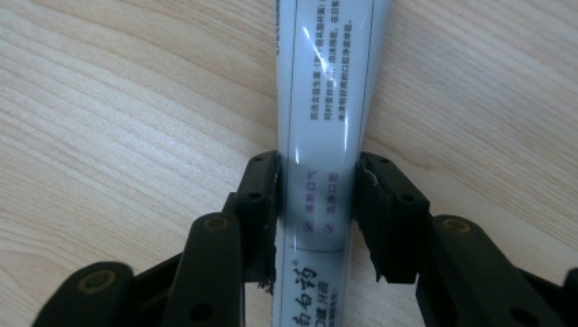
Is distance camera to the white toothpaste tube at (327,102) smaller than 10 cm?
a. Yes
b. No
a
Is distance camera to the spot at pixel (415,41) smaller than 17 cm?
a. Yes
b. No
a
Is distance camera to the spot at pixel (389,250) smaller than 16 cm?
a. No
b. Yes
b
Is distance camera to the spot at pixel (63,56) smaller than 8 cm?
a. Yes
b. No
b
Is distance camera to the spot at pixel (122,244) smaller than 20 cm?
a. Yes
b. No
a
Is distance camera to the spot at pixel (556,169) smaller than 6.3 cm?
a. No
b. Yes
a
